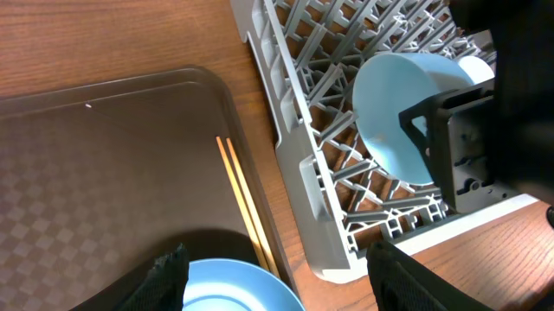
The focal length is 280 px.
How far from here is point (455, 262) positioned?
1.240 feet

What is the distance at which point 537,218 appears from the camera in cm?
43.2

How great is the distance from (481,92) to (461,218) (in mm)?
262

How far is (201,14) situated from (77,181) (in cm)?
25.9

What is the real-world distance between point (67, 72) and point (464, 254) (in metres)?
0.554

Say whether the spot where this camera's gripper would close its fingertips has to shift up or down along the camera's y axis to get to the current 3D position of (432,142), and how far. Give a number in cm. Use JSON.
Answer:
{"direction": "up", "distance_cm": 4.2}

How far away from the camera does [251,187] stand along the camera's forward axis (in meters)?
0.334

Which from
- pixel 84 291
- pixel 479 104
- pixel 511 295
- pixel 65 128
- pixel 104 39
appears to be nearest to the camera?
pixel 479 104

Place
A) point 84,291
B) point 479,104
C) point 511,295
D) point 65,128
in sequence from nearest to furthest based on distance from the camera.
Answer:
1. point 479,104
2. point 84,291
3. point 65,128
4. point 511,295

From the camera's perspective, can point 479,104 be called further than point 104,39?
No

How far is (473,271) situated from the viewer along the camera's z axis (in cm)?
38.1

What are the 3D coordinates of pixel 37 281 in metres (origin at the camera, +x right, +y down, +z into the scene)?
(-0.229, 0.119, 0.264)

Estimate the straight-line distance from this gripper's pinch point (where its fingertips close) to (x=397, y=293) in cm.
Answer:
3.9

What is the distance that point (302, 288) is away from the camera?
1.057 ft

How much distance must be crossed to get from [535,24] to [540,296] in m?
0.456

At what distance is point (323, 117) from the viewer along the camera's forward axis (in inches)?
14.76

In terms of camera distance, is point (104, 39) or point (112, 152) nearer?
point (112, 152)

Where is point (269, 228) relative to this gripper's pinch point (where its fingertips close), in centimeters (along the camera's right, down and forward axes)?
(-1.0, 4.9, 22.5)

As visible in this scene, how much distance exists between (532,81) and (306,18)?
325 mm

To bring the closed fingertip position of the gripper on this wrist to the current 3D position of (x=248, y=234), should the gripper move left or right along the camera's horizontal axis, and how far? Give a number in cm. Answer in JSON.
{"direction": "left", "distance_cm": 3.3}

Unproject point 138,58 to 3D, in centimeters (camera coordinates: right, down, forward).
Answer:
(-17.3, -12.1, 34.4)

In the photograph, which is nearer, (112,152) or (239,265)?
(239,265)

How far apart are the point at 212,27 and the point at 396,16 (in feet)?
0.944

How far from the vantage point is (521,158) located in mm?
139

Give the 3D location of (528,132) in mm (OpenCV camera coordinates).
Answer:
(122, -11, 136)

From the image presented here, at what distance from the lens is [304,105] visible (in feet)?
0.880

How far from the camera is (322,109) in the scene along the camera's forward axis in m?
0.374
